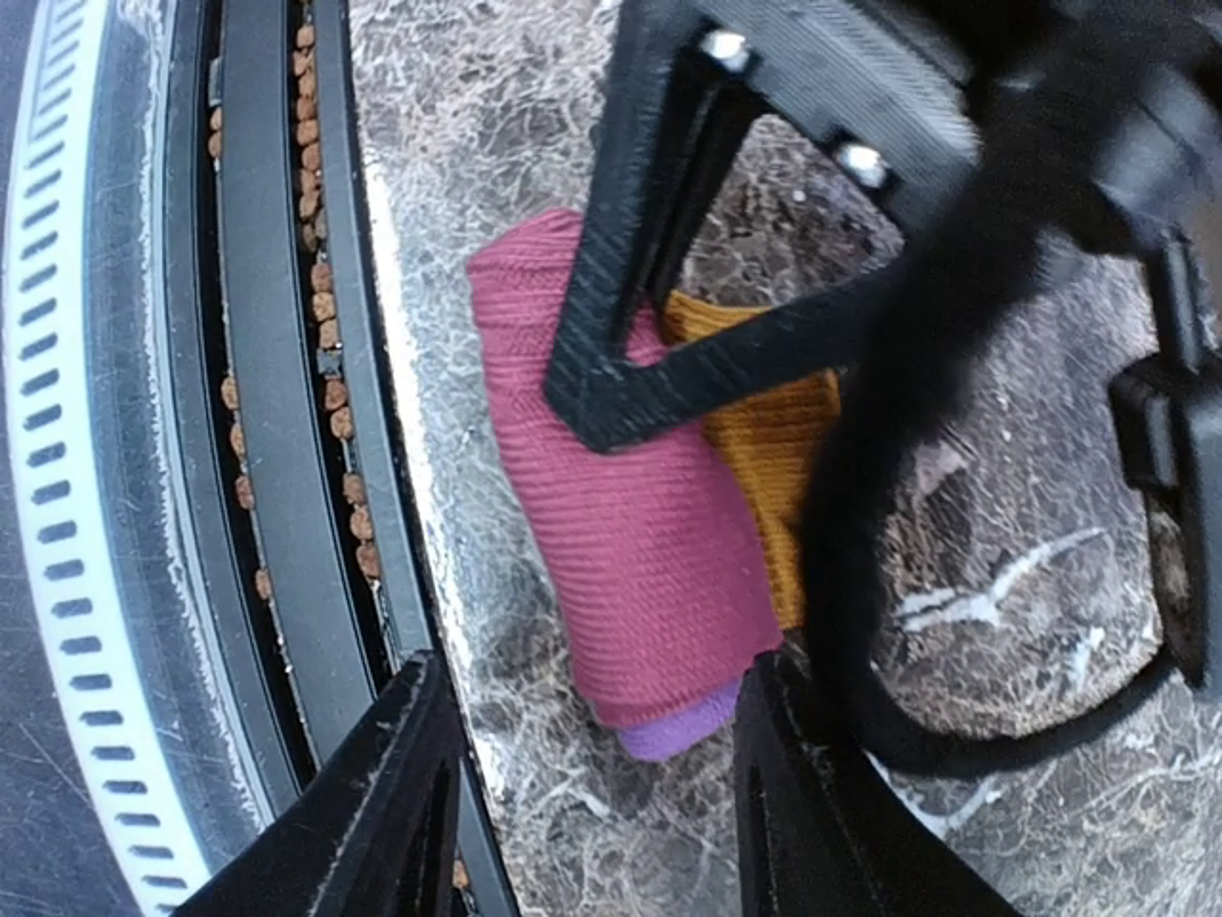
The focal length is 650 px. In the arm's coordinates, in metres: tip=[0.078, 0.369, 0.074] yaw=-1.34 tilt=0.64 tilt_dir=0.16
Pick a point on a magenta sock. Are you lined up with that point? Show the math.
Magenta sock: at (646, 535)
Going straight down, the gripper lands at: (592, 640)
Error right in the image: about 0.008 m
Error up in the image: about 0.019 m
Image right, in the arm's axes = (cos(yaw), sin(yaw)) = (cos(-1.34), sin(-1.34)) = (0.229, -0.973)
Image up, in the arm's axes = (-sin(yaw), cos(yaw)) = (0.973, 0.229)
Move = error right * image right + error up * image up = 0.008 * (0.229, -0.973) + 0.019 * (0.973, 0.229) = (0.020, -0.003) m
Target = tip + move = (0.078, 0.369) + (0.020, -0.003) = (0.098, 0.366) m
Length of the move = sqrt(0.020^2 + (-0.003)^2) = 0.02022 m
Lined up (within 0.02 m)? 0.02022 >= 0.02, so no
